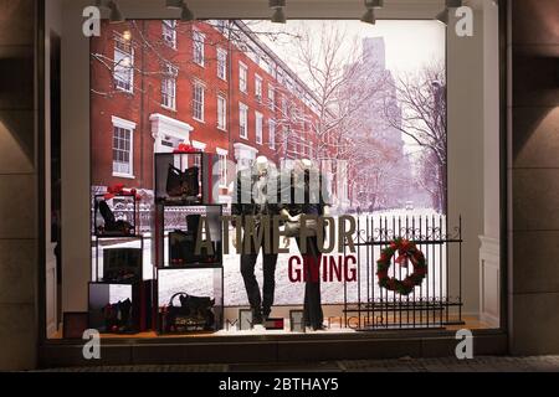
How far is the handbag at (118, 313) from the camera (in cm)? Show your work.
Edges: (118, 300), (118, 332)
Physical span: about 27.9 cm
Apparent span = 332 - 300 = 32 px
Focal length: about 730 px
Depth = focal length * physical span / apparent span = 730 * 27.9 / 32 = 636.5 cm
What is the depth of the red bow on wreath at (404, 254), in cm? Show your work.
Edges: (407, 239), (401, 266)
Physical span: about 25.2 cm
Apparent span = sqrt((407 - 401)^2 + (266 - 239)^2) = 28 px
Depth = focal length * physical span / apparent span = 730 * 25.2 / 28 = 657.0 cm
